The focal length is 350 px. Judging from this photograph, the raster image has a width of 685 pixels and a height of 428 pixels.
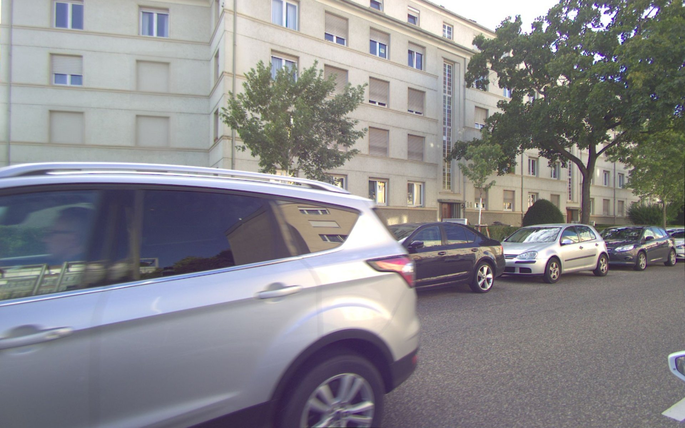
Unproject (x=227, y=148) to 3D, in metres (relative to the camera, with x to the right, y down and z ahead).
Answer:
(-5.74, -3.22, 17.21)

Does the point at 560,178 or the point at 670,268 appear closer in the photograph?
the point at 670,268

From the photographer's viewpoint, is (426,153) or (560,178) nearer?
(426,153)

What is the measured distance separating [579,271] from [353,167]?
1333 centimetres

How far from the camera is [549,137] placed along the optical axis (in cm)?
1937

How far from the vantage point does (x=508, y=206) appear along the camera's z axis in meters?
29.9

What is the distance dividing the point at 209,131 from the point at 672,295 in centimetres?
2003

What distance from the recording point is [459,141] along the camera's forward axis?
20997 mm

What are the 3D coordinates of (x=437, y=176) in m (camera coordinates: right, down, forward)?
(6.59, -2.80, 25.13)

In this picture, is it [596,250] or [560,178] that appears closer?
[596,250]

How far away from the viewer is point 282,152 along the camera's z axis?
1051cm

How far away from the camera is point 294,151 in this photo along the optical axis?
10912 millimetres

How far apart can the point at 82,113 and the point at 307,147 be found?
1537 cm

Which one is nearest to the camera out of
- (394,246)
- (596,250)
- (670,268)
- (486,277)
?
(394,246)

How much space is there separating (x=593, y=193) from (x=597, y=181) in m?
1.50

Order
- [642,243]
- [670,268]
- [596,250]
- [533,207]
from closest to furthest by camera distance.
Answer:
1. [596,250]
2. [670,268]
3. [642,243]
4. [533,207]

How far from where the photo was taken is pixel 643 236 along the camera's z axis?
11.8 m

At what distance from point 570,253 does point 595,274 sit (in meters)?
1.21

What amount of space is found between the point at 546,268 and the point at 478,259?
250 cm

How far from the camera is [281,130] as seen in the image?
8.93m

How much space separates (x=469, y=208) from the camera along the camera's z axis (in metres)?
26.8

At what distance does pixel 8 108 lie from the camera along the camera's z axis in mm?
18658

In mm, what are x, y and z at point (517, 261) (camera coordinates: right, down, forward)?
(4228, 1060, 8619)
